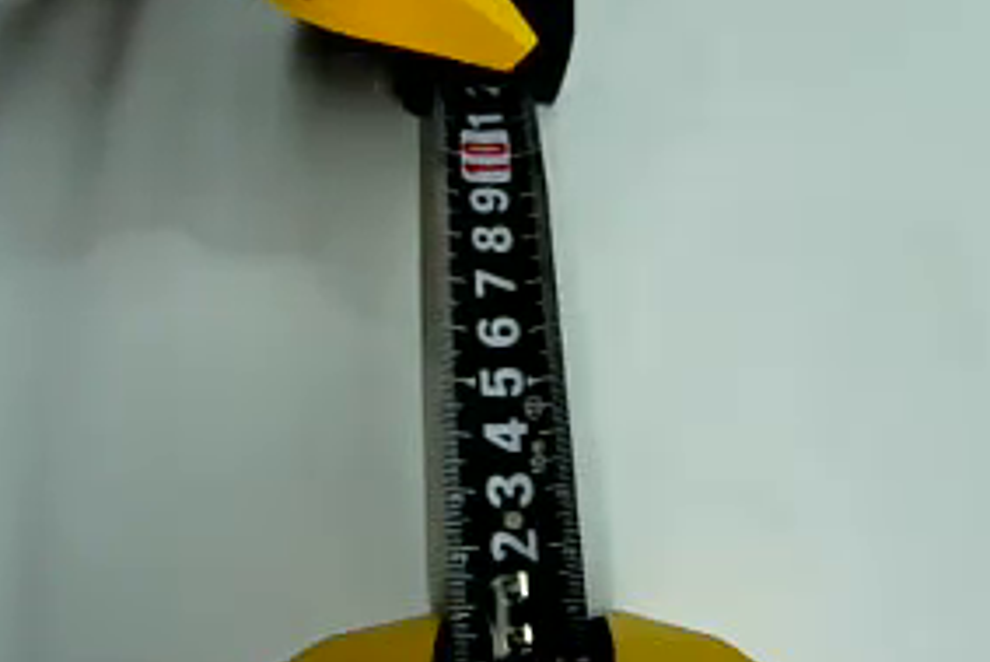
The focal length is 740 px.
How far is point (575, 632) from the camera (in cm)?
10.7
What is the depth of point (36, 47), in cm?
19.7
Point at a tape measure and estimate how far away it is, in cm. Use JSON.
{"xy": [508, 548], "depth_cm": 11.0}
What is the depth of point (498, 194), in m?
0.137
